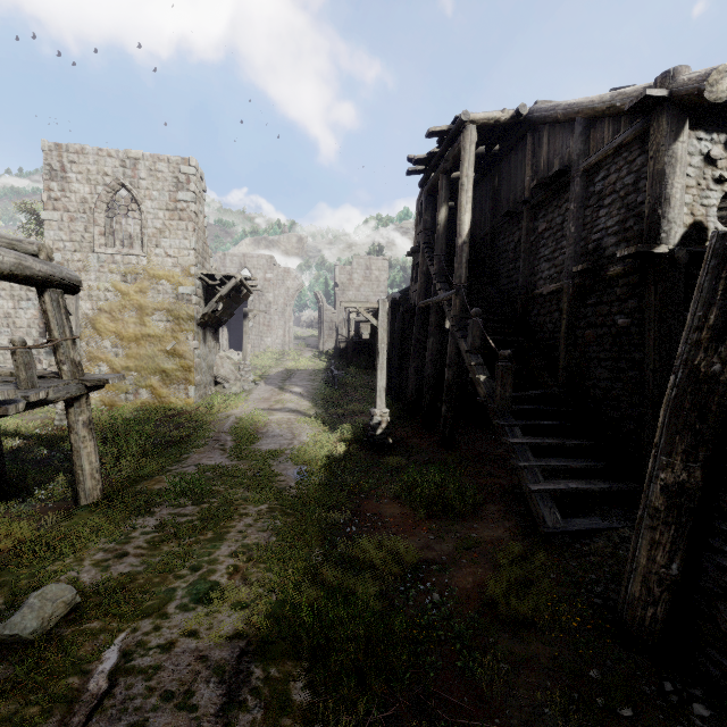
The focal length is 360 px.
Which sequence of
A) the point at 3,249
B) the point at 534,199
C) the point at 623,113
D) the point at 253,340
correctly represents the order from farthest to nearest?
1. the point at 253,340
2. the point at 534,199
3. the point at 623,113
4. the point at 3,249

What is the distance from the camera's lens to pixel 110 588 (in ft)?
15.6

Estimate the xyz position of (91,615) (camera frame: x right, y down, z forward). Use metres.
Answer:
(-3.25, 3.00, 4.34)

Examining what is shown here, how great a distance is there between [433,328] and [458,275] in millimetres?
2827

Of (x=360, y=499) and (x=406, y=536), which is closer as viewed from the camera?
(x=406, y=536)

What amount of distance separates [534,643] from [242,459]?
26.1ft

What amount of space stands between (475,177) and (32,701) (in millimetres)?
18471

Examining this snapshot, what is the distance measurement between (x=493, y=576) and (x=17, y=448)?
14.3 metres

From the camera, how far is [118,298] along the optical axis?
637 inches

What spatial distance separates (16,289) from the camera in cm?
1655

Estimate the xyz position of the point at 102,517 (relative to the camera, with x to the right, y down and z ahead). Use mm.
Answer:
(-4928, 2909, 6871)

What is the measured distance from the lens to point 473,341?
33.6 ft

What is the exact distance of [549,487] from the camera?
6.87 m

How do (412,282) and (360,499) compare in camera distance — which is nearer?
(360,499)

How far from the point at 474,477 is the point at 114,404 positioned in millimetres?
15736

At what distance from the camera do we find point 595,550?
5750mm

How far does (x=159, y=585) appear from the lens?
5020mm

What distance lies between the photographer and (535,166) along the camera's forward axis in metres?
11.4

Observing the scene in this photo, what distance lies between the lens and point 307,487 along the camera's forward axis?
8.27 metres

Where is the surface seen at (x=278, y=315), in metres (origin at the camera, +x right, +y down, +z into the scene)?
(-9.57, -5.46, 41.12)

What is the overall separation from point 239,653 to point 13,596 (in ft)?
11.0

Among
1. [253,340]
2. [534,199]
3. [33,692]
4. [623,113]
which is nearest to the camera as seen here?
[33,692]

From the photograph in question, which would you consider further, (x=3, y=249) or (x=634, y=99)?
(x=634, y=99)
